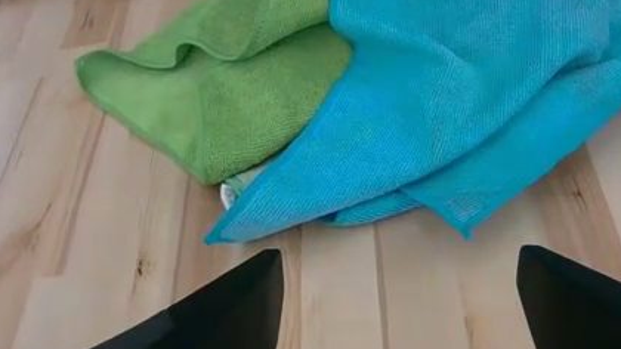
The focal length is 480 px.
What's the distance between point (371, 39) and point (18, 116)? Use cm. 29.9 centimeters.
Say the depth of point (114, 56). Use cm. 40.2 centimeters.
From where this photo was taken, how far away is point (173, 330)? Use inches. 2.7 inches.
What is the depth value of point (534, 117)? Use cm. 26.5 centimeters.
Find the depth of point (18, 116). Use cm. 40.9 centimeters.
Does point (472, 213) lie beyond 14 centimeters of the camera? Yes.
